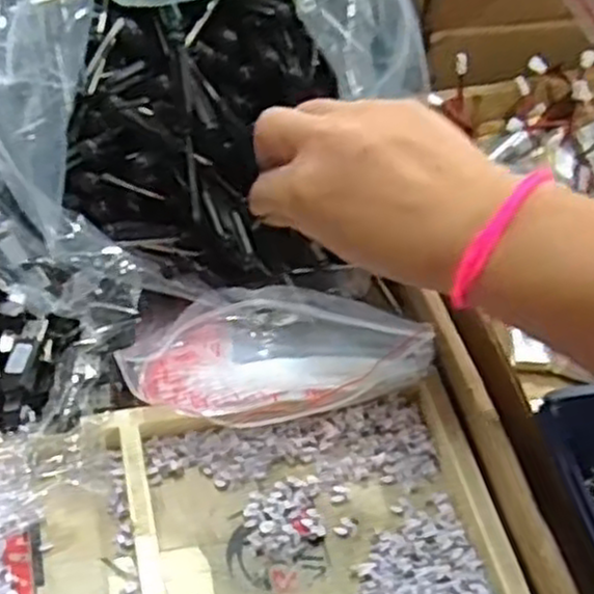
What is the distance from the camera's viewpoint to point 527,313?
0.319 metres

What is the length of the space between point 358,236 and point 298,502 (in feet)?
0.434

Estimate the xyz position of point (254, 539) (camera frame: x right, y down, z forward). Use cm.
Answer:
(-2.0, 11.8, 36.2)

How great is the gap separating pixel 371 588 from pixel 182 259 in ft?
0.649

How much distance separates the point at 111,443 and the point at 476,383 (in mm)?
176

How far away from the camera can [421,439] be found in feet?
1.316

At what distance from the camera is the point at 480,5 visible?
52.8 centimetres

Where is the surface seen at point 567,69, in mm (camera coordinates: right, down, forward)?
(151, -126, 515)

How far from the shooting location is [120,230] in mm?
392

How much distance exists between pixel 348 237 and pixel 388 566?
0.499 feet

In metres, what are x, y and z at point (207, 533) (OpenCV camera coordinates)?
(-0.044, 0.116, 0.363)

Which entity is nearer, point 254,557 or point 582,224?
point 582,224

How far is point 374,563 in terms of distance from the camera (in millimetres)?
360

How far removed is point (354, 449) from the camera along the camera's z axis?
40.0 centimetres

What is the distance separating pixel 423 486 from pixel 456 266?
0.121 metres

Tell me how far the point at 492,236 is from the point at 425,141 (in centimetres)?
4.8

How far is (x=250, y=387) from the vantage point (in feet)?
1.288

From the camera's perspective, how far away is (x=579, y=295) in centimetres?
30.8

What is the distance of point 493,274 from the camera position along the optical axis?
321 mm
